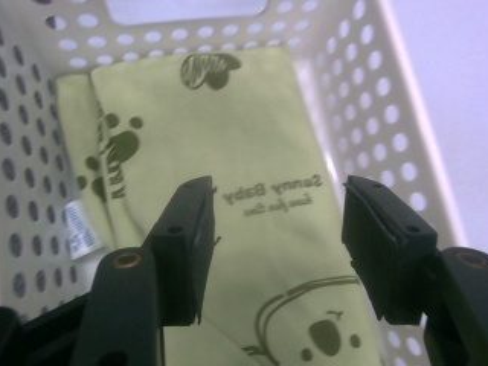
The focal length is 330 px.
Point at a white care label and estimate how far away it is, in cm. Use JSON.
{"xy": [84, 240], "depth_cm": 17.4}
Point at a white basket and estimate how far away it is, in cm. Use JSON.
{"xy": [29, 41], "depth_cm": 15.4}
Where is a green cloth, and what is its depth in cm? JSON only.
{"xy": [203, 115], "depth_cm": 17.4}
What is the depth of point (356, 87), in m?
0.175
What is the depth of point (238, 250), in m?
0.163
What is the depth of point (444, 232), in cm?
13.5
